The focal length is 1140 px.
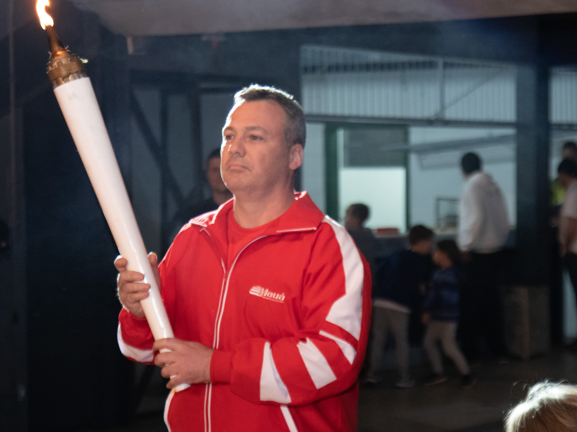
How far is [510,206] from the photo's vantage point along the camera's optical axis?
12.1 metres

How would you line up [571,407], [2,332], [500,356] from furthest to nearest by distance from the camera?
[500,356]
[2,332]
[571,407]

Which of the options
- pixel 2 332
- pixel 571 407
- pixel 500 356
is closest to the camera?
pixel 571 407

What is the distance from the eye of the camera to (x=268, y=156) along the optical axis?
2.37m

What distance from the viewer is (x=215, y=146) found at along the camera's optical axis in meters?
8.22

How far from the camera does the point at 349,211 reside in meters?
9.32

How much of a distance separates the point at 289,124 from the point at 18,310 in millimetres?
4807

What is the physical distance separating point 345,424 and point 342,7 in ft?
13.8

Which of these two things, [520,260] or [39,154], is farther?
[520,260]

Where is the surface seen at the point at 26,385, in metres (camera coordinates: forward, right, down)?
(6.97, -1.60, 1.04)

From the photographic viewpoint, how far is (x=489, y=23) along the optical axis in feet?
35.8

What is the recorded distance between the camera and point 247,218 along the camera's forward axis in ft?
8.06

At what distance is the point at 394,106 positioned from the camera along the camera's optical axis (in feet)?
39.0

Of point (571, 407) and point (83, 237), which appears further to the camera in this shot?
point (83, 237)

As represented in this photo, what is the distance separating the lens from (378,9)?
6321mm

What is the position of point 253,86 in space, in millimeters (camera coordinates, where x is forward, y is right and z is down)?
(2376, -72, -270)

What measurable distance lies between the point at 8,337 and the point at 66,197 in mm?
945

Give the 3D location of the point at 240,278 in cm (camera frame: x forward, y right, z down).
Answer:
(240, -10, 13)

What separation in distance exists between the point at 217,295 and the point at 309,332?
0.25 m

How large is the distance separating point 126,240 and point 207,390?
14.3 inches

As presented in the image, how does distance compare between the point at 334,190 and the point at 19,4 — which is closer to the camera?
the point at 19,4

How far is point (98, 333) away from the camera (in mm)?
7345

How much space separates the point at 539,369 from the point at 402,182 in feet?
9.53
